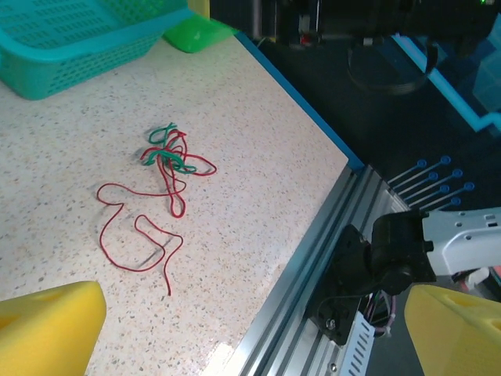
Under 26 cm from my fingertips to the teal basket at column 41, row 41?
no
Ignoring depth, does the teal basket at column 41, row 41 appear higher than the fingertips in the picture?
yes
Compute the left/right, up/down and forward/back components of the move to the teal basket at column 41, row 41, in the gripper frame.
26.6 cm to the left, 6.5 cm up, 34.1 cm forward
